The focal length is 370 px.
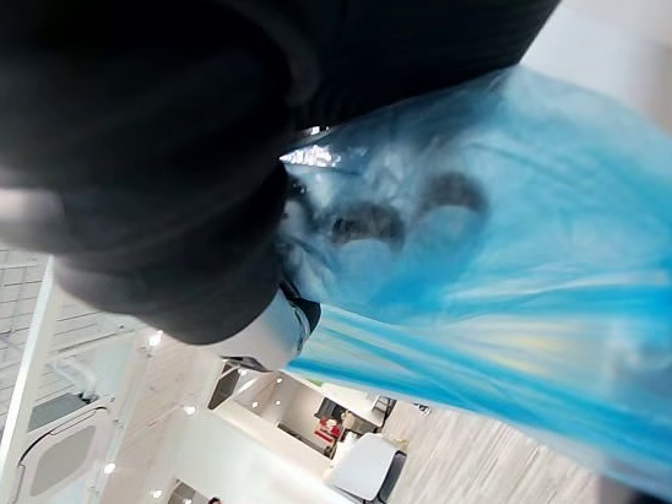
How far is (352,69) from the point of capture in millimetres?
64

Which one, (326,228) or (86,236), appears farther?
(326,228)

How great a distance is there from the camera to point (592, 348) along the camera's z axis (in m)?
0.12

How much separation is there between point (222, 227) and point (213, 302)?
0.02 m

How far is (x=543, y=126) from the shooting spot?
7.8cm

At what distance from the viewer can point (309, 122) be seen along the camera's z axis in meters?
0.08

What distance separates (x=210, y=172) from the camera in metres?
0.06

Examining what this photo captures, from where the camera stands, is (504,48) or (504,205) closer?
(504,48)

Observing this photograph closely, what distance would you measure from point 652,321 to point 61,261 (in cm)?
15.2

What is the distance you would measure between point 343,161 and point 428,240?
0.03 meters

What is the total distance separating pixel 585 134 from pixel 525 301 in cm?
4.8

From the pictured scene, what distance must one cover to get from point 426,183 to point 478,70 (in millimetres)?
25

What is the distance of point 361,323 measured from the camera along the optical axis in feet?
0.47

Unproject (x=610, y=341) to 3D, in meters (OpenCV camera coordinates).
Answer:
(0.084, 0.027, 0.115)

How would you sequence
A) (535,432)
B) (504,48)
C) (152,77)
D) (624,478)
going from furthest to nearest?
1. (535,432)
2. (624,478)
3. (504,48)
4. (152,77)

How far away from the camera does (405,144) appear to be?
0.269 feet

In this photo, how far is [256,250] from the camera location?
0.08 meters

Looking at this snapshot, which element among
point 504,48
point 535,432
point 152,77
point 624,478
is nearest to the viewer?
point 152,77

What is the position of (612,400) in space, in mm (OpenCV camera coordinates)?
(85, 46, 116)

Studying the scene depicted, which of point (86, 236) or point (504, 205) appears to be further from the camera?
point (504, 205)

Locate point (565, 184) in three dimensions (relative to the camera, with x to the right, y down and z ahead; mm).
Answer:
(60, -18, 100)

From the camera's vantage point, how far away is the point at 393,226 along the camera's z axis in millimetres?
94
